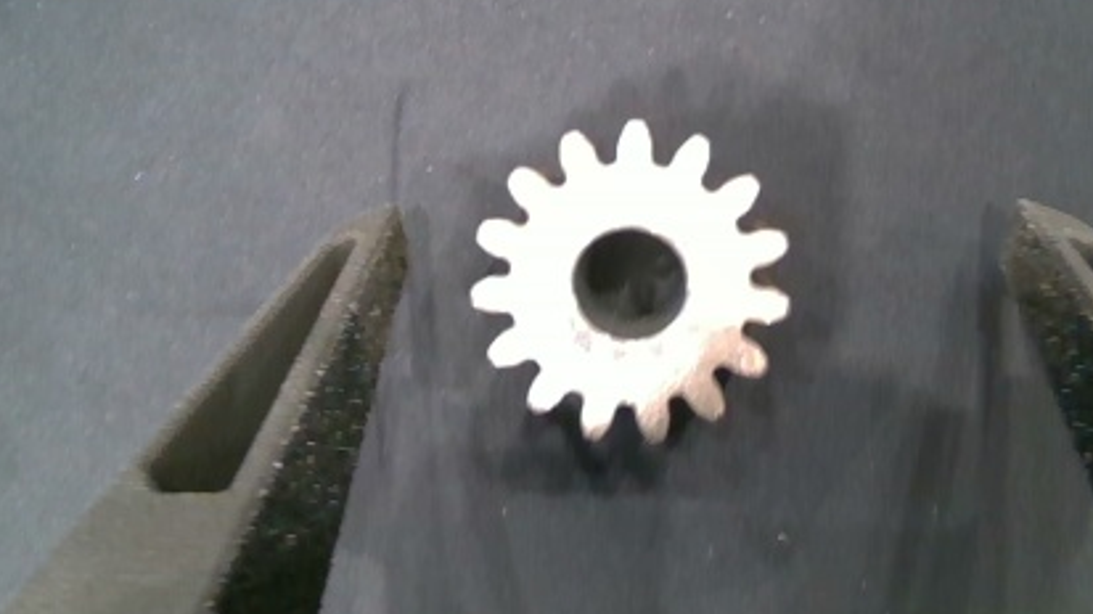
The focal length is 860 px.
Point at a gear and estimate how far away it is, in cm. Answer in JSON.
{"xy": [628, 295], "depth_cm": 13.5}
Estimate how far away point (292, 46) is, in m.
0.137
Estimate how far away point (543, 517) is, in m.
0.143
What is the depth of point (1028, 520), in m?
0.140
